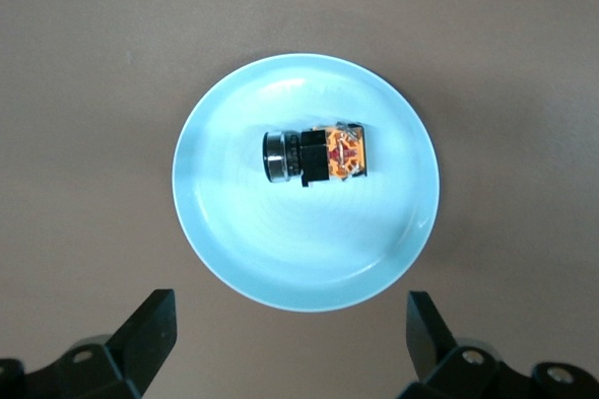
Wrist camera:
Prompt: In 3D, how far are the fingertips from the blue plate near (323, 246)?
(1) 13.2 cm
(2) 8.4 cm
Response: (1) 13.2 cm

